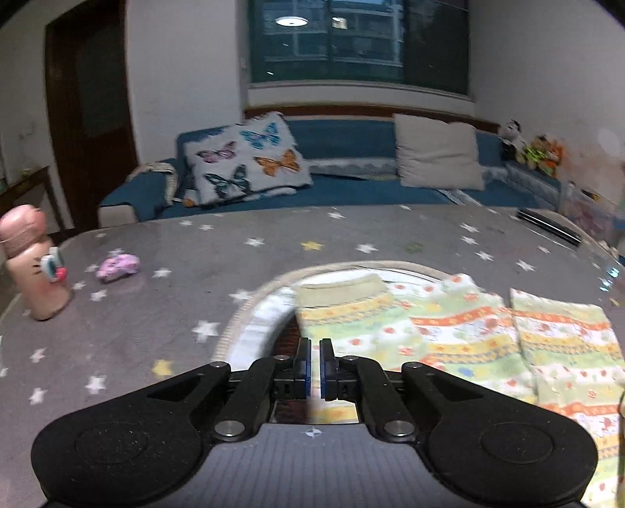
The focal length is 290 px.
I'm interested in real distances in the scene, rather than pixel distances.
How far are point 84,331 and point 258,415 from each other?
322 millimetres

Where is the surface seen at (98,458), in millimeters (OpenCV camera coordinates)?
(-45, 38, 38)

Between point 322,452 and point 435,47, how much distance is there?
3.03 m

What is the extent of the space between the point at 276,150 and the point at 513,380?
1.50m

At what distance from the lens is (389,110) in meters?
1.84

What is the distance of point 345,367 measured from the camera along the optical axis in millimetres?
107

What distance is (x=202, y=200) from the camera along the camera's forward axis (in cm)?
132.0

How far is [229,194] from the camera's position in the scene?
1342mm

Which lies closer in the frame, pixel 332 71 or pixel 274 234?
pixel 274 234

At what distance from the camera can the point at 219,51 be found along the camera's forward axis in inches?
53.32

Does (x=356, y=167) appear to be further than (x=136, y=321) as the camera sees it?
Yes

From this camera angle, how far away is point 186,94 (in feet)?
4.86

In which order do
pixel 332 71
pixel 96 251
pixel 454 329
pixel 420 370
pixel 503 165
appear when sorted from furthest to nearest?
pixel 332 71, pixel 503 165, pixel 96 251, pixel 454 329, pixel 420 370

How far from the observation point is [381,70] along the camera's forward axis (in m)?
2.06

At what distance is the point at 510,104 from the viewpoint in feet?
5.34

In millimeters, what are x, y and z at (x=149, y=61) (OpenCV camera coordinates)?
(-1088, -1398, 1284)

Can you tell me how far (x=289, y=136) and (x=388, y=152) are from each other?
0.63m

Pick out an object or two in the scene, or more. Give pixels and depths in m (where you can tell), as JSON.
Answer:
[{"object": "round mat", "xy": [250, 313], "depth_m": 0.292}, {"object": "pink bottle", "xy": [31, 262]}, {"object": "small pink toy", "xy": [117, 266], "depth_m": 0.332}]
